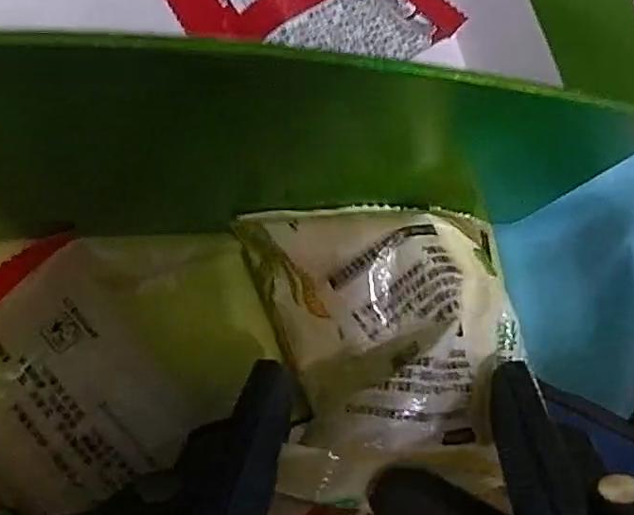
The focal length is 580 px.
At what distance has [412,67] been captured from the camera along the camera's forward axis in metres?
0.08

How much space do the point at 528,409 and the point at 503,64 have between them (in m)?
0.12

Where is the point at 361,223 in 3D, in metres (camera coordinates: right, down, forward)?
(0.010, -0.007, 0.127)

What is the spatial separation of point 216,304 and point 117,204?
0.04m

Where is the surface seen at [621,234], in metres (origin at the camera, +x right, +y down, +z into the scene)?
(0.115, -0.008, 0.199)

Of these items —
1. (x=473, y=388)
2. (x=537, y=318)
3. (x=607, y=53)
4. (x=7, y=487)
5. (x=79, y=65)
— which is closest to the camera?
(x=79, y=65)

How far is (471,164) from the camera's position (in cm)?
12.3

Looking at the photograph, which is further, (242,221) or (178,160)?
(242,221)

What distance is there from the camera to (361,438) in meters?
0.11

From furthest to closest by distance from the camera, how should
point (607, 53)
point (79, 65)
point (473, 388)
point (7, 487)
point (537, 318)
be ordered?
point (537, 318) → point (607, 53) → point (473, 388) → point (7, 487) → point (79, 65)

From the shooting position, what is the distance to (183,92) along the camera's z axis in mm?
77

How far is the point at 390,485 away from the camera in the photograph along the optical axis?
103 mm

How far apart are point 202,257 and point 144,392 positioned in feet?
0.12

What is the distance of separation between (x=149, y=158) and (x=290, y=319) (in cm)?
4.9

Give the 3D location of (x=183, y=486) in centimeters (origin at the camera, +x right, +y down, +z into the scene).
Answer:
(-2.1, 3.4, 8.2)

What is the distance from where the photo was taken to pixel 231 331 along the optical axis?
5.28 inches

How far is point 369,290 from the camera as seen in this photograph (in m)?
0.12

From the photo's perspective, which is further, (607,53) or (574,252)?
(574,252)

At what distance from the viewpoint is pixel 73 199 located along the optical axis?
104 millimetres

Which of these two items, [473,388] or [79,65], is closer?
[79,65]

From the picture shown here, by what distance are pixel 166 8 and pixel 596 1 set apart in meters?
0.12

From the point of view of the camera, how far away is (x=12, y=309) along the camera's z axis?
0.358ft

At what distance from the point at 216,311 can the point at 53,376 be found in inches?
1.67
